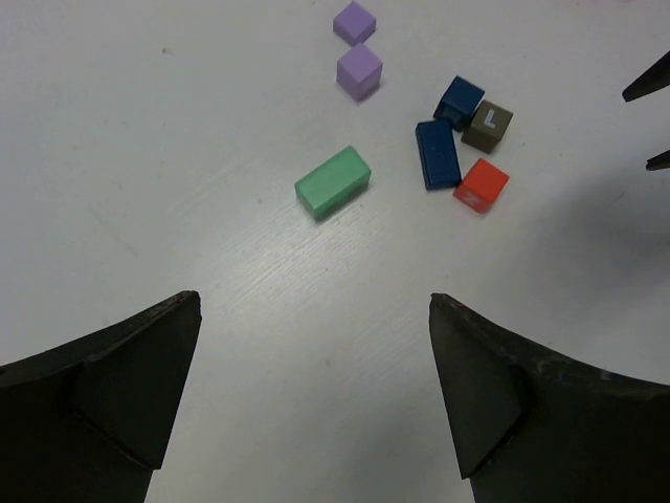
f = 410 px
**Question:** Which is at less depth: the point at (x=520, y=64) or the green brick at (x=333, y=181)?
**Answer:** The green brick at (x=333, y=181)

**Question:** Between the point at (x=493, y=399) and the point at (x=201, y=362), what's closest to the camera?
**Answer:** The point at (x=493, y=399)

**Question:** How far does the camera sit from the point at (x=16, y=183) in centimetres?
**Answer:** 36.7 centimeters

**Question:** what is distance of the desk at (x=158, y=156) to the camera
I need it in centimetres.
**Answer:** 37.3 centimeters

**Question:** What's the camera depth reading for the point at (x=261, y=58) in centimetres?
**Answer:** 39.1 centimeters

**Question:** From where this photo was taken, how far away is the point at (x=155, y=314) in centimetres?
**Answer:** 11.6 centimeters

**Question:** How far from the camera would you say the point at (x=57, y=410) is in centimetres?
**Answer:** 7.2 centimeters

